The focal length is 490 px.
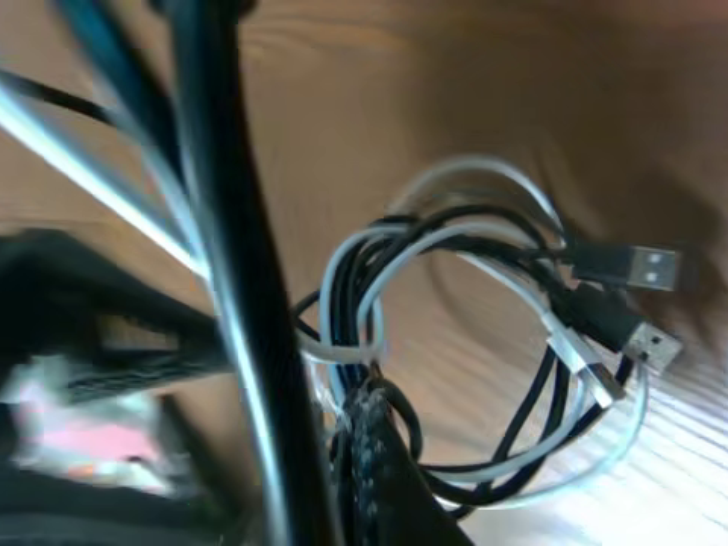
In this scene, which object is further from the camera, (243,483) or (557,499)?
(243,483)

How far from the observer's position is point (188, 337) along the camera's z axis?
0.530 feet

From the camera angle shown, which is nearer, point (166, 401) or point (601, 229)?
point (601, 229)

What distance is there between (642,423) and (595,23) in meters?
0.15

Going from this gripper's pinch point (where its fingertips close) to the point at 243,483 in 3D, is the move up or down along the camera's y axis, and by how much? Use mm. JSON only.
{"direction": "down", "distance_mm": 146}

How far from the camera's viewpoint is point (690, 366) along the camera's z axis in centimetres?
16.8

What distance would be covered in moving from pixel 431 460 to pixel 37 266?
198 mm

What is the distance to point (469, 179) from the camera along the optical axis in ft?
0.77

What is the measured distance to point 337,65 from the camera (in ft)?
1.04

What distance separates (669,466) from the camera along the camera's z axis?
17.2cm

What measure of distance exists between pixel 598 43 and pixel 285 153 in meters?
0.23

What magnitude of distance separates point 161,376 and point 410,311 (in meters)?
0.14

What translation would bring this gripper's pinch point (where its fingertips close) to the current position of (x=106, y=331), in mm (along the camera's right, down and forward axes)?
(-79, -15, 64)

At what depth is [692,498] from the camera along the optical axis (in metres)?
0.17

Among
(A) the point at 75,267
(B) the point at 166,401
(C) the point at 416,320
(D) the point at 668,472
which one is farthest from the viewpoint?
(B) the point at 166,401

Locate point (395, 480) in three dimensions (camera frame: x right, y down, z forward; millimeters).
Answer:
(4, 27, 65)

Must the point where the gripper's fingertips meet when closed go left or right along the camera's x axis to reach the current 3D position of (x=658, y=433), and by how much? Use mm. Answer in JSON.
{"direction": "right", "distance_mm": 107}

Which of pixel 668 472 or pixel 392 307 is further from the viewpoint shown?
pixel 392 307

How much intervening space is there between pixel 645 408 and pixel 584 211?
0.243ft

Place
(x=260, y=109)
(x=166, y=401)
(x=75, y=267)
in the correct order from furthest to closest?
(x=166, y=401), (x=260, y=109), (x=75, y=267)

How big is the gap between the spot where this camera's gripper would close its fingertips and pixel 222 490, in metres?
0.41

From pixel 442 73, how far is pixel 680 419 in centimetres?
18.1

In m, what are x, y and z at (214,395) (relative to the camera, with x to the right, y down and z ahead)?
(-0.144, 0.118, 0.466)

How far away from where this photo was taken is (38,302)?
0.15 meters

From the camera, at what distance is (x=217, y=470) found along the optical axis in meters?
0.46

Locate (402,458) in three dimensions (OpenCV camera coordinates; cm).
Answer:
(0.5, 2.7, 7.1)

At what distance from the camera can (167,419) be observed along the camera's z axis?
1.681 ft
